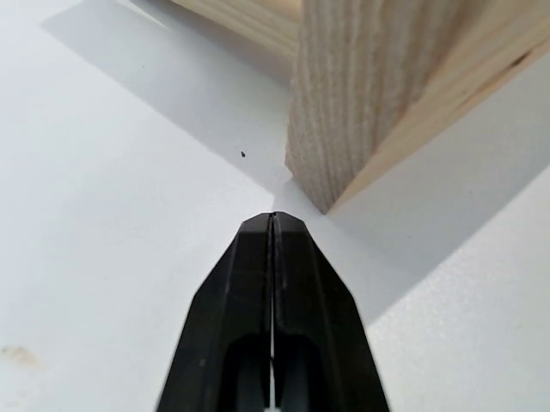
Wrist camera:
Range to pixel (x=335, y=194)? [m]
=> 0.095 m
Range to pixel (x=361, y=72)? [m]
=> 0.065 m
Range to pixel (x=253, y=236)? [m]
=> 0.074 m
Range to pixel (x=180, y=132)? [m]
=> 0.131 m
Range to pixel (x=320, y=123)? [m]
=> 0.084 m
Range to pixel (x=448, y=346)? [m]
=> 0.091 m
